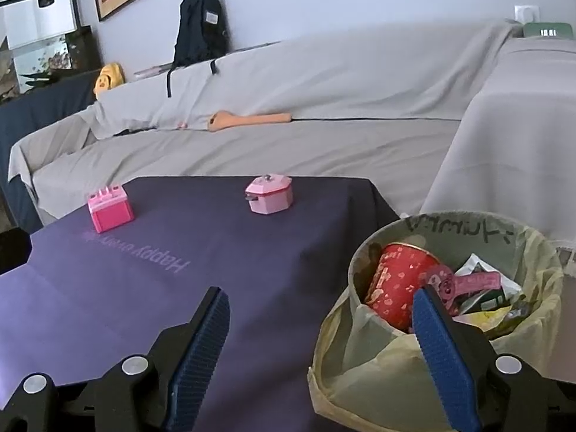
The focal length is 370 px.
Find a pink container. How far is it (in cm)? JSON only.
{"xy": [268, 195], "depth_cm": 49.9}
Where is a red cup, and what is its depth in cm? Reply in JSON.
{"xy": [403, 264], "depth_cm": 36.1}
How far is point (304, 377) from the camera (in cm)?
29.1
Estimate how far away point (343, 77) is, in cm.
111.8
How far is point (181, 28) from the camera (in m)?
1.539
